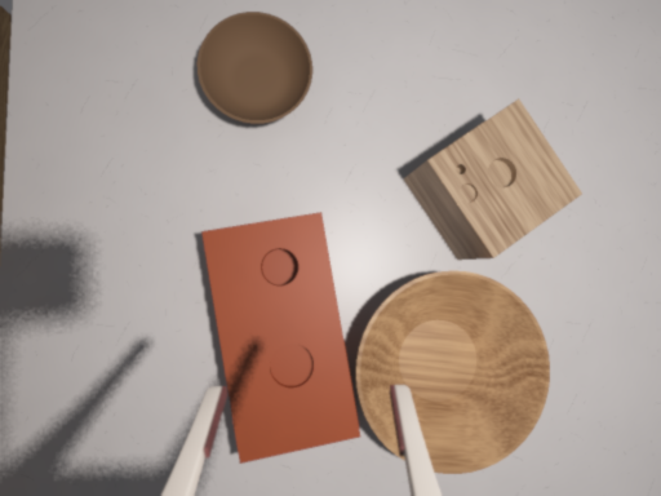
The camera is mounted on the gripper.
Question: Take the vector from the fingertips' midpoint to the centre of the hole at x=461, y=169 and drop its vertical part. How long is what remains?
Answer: approximately 19.4 centimetres

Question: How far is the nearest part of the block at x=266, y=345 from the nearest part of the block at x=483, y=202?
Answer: approximately 10.0 centimetres

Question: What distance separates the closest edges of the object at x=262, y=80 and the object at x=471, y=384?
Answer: approximately 19.9 centimetres

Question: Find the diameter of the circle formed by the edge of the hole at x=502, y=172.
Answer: approximately 2.7 centimetres

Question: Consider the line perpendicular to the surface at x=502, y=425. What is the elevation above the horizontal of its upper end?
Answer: approximately 46 deg

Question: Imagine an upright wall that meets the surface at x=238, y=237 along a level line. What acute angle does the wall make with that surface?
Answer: approximately 90 deg

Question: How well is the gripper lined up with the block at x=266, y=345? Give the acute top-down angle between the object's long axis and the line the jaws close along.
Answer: approximately 81 deg

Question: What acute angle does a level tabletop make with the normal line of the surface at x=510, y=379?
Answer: approximately 48 deg

